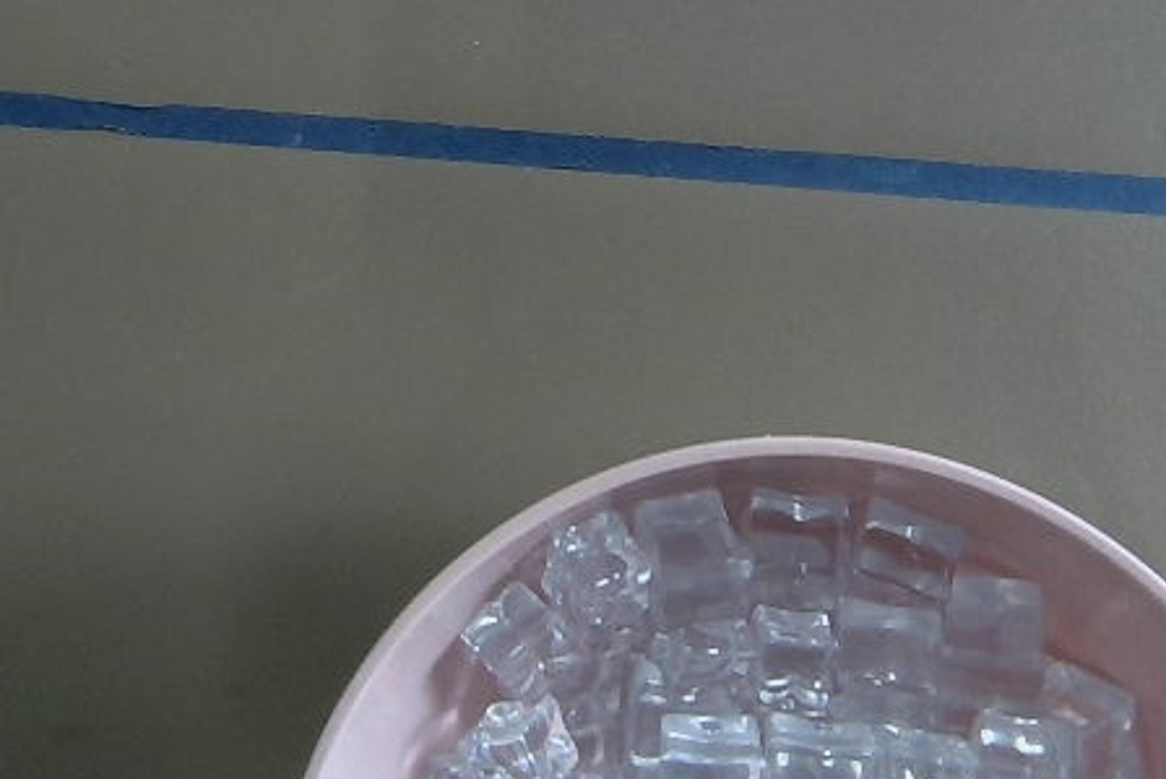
The camera sees the ice seen at (792, 639) at a depth of 27 centimetres.
